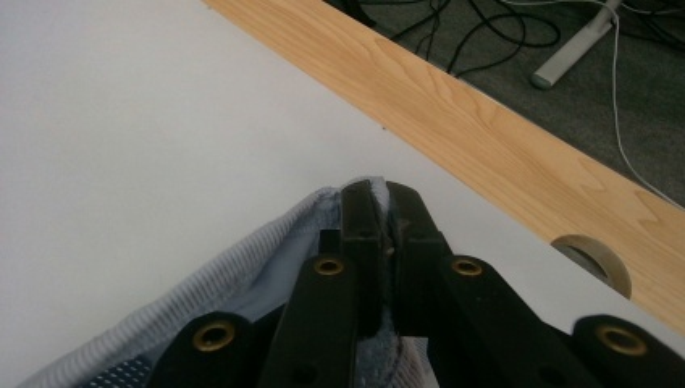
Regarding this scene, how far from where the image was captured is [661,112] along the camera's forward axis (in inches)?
45.08

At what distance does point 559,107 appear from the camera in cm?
114.5

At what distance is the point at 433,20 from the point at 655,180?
91.5 centimetres

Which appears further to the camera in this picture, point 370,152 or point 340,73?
point 340,73

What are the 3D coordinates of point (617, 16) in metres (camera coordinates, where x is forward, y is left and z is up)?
(1.303, -1.031, 0.660)

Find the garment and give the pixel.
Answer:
[243, 283]

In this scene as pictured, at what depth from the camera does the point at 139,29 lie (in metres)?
0.293

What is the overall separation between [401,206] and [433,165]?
14.2 centimetres

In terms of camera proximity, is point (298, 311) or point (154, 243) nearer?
point (298, 311)

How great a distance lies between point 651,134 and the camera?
1.097 metres

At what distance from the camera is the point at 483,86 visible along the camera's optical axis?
1.189m

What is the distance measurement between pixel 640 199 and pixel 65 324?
358 mm

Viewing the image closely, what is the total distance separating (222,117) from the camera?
0.808ft

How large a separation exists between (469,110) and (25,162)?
1.029 ft

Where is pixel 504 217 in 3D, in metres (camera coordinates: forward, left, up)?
(0.211, -0.098, -0.014)

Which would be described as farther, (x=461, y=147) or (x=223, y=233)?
(x=461, y=147)

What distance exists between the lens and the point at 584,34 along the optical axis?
50.77 inches

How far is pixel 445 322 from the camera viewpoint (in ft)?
0.223
